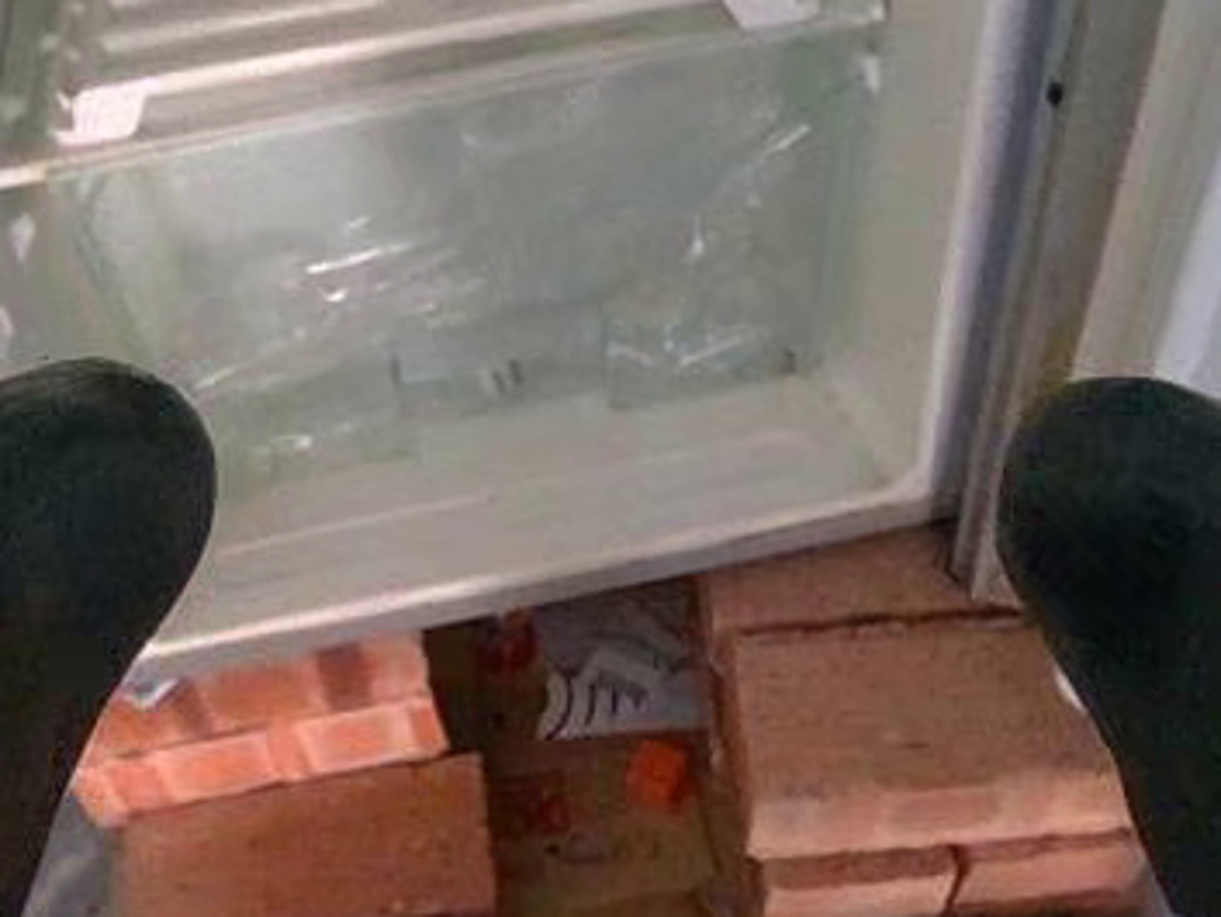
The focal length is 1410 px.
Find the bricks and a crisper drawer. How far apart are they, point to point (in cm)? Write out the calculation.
Bricks: pixel (319, 825), depth ≈ 77.5 cm
Crisper drawer: pixel (420, 188), depth ≈ 62.3 cm
Gap across the image ≈ 33.9 cm
Depth gap = 77.5 - 62.3 = 15.2 cm
Total distance = sqrt(gap across the image^2 + depth gap^2) = sqrt(33.9^2 + 15.2^2) = 37.2 cm
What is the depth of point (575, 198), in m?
0.64
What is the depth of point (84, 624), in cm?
8.5
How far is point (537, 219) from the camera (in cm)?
64.5
